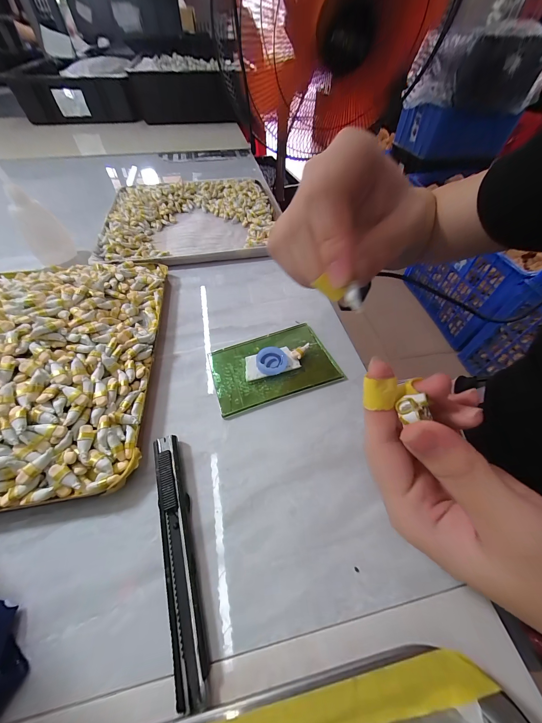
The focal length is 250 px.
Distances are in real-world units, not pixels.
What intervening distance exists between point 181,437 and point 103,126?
0.950m

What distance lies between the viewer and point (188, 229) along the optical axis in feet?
1.186

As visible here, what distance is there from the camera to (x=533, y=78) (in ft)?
3.799

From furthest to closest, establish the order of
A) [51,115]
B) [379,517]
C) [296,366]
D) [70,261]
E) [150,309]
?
[51,115] → [70,261] → [150,309] → [296,366] → [379,517]

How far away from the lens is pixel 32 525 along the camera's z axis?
153mm

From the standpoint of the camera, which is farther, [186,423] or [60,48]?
[60,48]

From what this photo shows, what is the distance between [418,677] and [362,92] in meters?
0.879

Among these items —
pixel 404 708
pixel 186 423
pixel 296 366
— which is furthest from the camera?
pixel 296 366

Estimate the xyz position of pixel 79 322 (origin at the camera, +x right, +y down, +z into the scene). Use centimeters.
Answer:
(-15.9, -3.3, 21.2)

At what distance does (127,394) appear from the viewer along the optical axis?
0.189 metres

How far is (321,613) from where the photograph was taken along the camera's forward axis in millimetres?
132

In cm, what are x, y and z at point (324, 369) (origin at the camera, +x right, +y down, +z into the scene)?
(4.7, 0.7, 22.1)

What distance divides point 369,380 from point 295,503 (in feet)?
0.313

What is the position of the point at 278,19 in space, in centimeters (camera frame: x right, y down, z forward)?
(1.4, -64.1, 47.7)

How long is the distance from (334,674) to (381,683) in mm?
19

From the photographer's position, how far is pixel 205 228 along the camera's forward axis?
1.199 feet

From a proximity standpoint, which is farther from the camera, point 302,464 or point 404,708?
point 302,464

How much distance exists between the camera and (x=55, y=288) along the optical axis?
0.232 metres

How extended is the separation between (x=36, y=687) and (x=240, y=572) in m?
0.099

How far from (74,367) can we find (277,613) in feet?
0.656

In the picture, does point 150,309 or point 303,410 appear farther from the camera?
point 150,309

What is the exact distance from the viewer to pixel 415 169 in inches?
55.54

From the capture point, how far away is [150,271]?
296 millimetres
